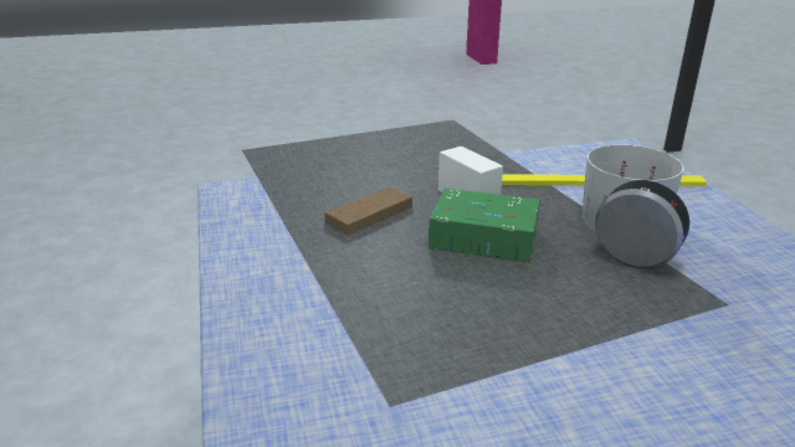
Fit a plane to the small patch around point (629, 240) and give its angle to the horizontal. Roughly 90 degrees
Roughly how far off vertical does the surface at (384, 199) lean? Roughly 90 degrees
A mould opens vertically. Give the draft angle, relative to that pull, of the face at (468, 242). Roughly 0 degrees
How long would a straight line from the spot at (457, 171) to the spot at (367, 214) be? Roughly 12.5 cm
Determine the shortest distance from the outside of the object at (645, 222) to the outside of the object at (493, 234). Roughly 5.8 cm
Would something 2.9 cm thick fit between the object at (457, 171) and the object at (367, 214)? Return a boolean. True
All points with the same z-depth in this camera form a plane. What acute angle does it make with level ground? Roughly 62 degrees
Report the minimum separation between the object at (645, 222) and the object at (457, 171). Roughly 12.9 cm
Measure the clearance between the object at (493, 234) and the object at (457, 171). Roughly 1.8 cm
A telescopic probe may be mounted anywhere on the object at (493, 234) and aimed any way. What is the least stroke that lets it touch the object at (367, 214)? Roughly 4.2 cm
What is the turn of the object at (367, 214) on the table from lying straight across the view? Roughly 44 degrees
